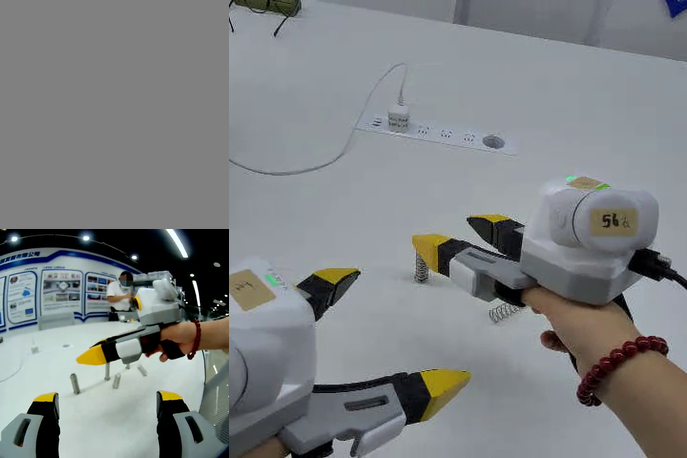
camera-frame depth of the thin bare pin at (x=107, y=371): 27 centimetres
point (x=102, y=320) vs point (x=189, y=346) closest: point (x=189, y=346)
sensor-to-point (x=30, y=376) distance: 23 centimetres
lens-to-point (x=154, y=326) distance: 13 centimetres
